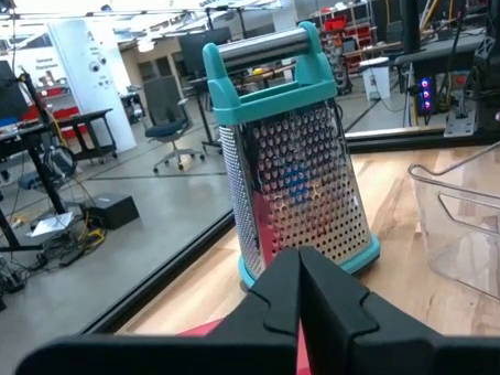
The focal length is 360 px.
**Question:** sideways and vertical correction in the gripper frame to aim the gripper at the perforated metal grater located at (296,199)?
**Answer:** 18 mm to the right, 60 mm down.

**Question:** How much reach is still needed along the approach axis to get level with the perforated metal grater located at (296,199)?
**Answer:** 217 mm.

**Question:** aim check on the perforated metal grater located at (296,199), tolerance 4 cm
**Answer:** Nope.

